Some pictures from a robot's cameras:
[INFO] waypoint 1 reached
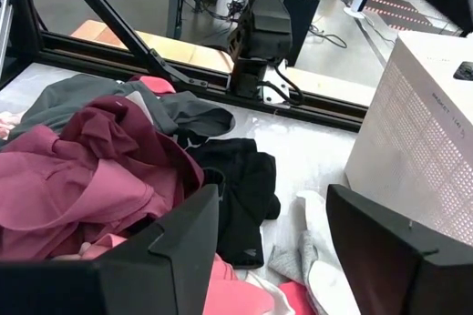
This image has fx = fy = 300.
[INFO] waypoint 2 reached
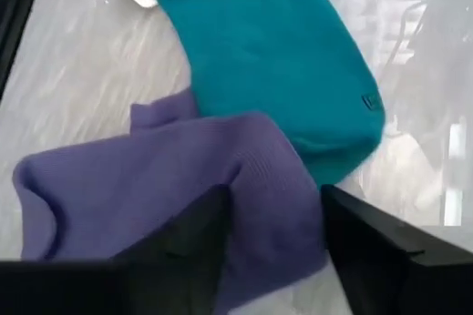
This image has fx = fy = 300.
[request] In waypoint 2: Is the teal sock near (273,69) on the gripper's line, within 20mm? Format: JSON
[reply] {"answer": false}
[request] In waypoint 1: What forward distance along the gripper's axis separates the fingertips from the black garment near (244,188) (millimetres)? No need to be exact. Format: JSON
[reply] {"answer_mm": 217}
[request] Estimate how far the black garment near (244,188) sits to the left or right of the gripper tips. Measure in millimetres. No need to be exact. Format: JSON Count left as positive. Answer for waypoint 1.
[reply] {"left_mm": 11}
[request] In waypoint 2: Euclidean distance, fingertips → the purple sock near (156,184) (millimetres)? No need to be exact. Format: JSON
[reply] {"answer_mm": 52}
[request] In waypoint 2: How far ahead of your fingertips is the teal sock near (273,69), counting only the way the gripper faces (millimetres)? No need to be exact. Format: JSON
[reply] {"answer_mm": 43}
